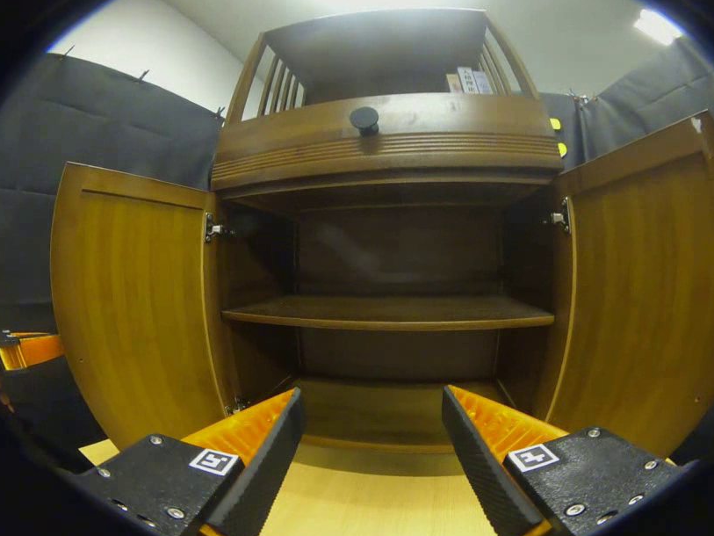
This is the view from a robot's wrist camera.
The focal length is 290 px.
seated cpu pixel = No seated cpu in this image.
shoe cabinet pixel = (387, 161)
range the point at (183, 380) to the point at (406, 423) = 0.447 metres.
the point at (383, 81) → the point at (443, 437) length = 1.063 metres.
